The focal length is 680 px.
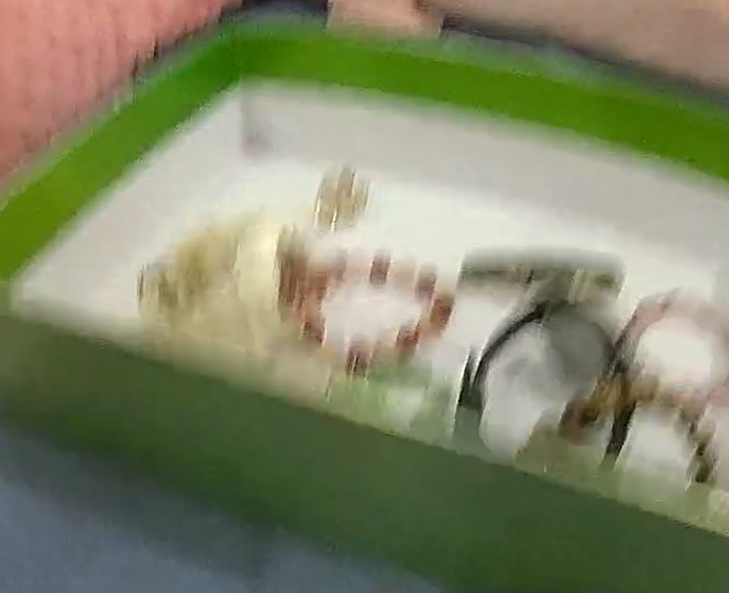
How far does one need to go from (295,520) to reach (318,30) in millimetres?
229

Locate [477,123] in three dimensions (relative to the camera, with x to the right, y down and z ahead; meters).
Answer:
(0.050, -0.081, 0.301)

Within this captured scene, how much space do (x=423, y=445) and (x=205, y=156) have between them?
232 mm

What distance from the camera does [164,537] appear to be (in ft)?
0.626

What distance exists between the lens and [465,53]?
288 millimetres

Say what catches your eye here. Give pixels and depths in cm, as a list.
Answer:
- box (405, 469): 14.5 cm

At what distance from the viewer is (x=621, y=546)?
0.429 feet

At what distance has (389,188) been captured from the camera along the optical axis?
32.4 centimetres

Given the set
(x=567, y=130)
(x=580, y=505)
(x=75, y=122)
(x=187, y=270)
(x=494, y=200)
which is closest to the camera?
(x=580, y=505)

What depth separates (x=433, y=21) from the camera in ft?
1.662

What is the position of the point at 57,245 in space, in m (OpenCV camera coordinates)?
(-0.117, -0.024, 0.242)

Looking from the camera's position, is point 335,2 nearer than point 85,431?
No

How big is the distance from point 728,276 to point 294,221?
0.645 feet

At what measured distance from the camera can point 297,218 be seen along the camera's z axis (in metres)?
0.311

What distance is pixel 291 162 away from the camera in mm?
344

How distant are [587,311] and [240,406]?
0.121 m

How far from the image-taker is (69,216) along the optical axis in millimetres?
246

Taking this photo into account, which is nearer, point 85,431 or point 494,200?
point 85,431
